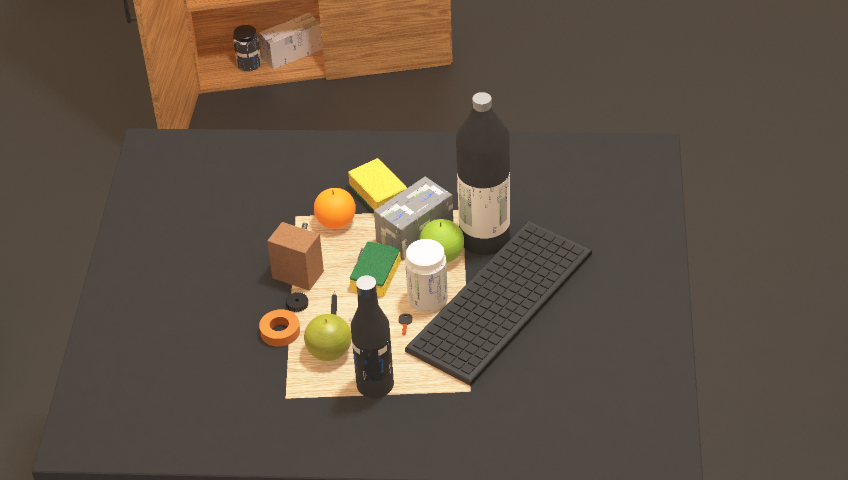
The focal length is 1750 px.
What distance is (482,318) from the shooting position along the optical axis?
2.86 meters

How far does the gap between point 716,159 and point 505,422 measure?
1.98 metres

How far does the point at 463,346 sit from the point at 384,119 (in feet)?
6.41

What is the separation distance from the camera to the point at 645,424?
8.888 feet

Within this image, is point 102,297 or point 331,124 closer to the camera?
point 102,297

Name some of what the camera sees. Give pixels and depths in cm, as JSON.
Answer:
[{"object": "sponge", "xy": [375, 183], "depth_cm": 307.4}, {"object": "box", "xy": [295, 256], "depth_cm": 289.8}]

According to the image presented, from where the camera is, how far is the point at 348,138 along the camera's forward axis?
3221mm

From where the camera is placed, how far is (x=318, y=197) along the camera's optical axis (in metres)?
3.02

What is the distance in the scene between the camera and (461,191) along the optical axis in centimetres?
291.3

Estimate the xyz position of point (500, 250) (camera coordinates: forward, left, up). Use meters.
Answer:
(2.975, -0.130, -0.018)

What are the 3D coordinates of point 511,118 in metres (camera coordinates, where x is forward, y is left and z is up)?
(4.683, -0.234, 0.325)

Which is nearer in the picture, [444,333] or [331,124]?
[444,333]

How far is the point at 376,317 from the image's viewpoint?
2661mm

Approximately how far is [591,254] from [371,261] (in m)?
0.38

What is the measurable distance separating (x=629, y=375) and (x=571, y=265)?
0.25m

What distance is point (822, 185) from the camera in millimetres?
4448

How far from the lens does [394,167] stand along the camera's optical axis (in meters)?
3.16
